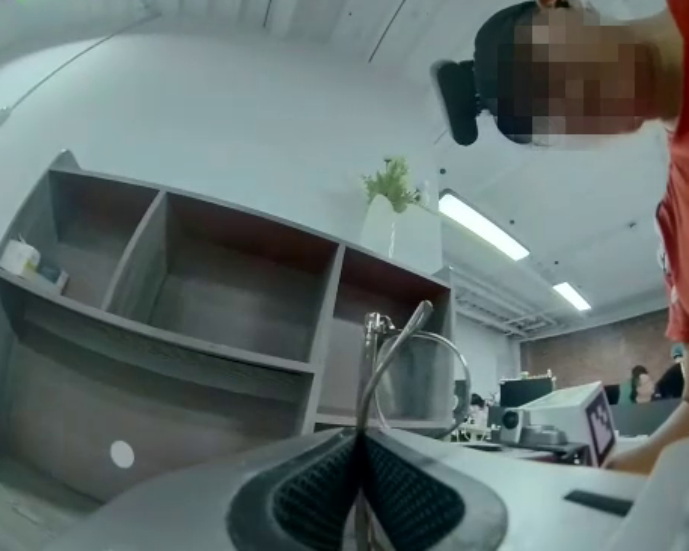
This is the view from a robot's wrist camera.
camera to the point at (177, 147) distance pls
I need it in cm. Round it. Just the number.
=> 52
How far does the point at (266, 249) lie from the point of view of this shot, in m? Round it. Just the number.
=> 0.44
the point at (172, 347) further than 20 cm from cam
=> Yes
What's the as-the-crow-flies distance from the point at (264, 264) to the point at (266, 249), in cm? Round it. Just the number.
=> 4
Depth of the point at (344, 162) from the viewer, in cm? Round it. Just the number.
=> 70
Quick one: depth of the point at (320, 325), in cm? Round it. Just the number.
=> 34
